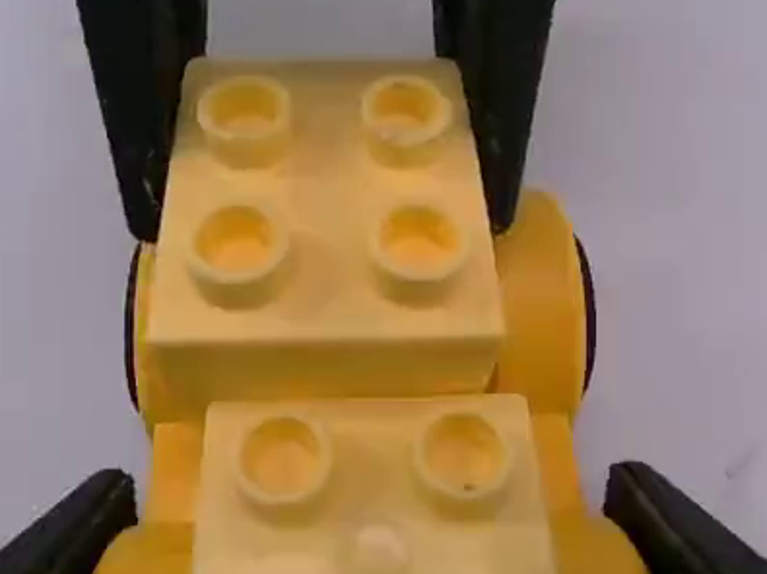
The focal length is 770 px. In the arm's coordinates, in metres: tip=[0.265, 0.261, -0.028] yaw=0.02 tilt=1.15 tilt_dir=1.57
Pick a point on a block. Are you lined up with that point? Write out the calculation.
Block: at (373, 538)
Where the gripper would land if lowered vertically: (378, 510)
Gap right in the image ≈ -0.002 m
Gap up in the image ≈ -0.012 m
Image right, in the arm's axes = (cos(yaw), sin(yaw)) = (cos(0.02), sin(0.02)) = (1.000, 0.020)
Image up, in the arm's axes = (-sin(yaw), cos(yaw)) = (-0.020, 1.000)
Move = gap right · image right + gap up · image up = -0.002 · (1.000, 0.020) + (-0.012) · (-0.020, 1.000) = (-0.002, -0.012) m
New position = tip + move = (0.265, 0.261) + (-0.002, -0.012) = (0.263, 0.249) m
Length of the move = √((-0.002)² + (-0.012)²) = 0.012 m
Lined up (within 0.02 m)? 0.012 < 0.02, so yes
